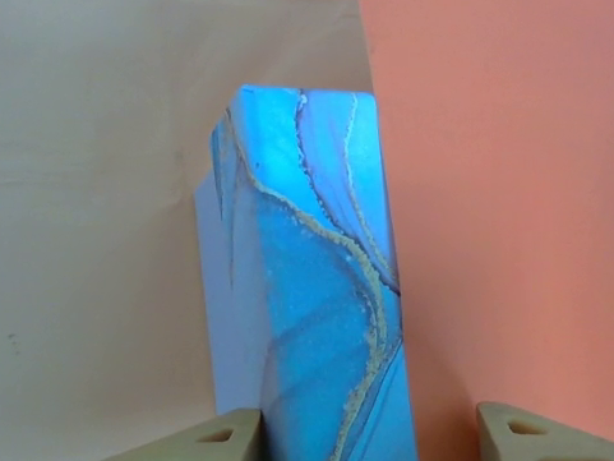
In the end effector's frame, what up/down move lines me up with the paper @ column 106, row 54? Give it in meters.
up by 0.061 m

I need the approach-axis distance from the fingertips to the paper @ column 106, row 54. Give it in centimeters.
7.2 cm

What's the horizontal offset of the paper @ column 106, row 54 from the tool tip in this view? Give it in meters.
left by 0.070 m

